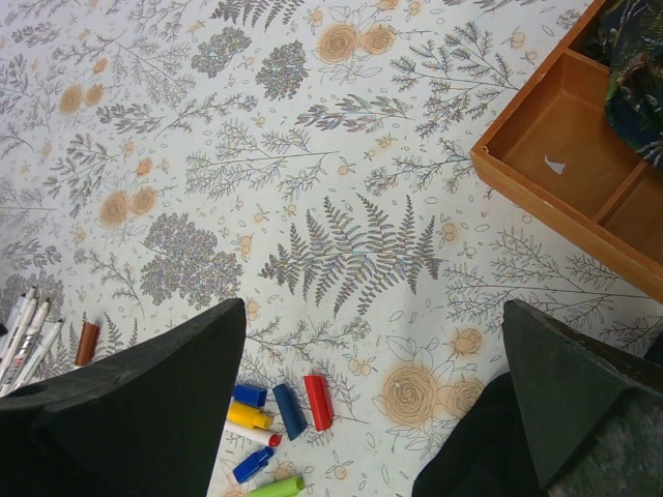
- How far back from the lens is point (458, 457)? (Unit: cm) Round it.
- 27 cm
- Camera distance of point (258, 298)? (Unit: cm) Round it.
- 39 cm
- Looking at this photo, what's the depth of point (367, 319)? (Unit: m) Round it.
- 0.34 m
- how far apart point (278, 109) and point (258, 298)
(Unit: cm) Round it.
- 18 cm
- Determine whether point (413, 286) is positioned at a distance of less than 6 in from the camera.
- no
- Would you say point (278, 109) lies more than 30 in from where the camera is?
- no
